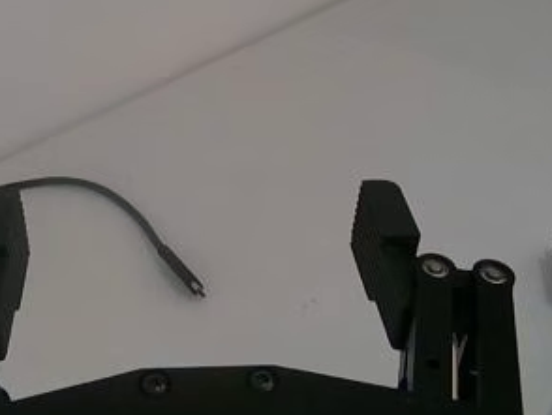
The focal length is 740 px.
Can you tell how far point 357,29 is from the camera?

It's 62.5 centimeters away.

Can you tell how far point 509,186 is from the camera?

It's 40.1 centimeters away.

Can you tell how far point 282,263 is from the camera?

It's 38.1 centimeters away.

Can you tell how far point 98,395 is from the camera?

It's 11.1 centimeters away.

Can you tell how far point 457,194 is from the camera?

It's 40.3 centimeters away.

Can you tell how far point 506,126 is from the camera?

It's 45.2 centimeters away.

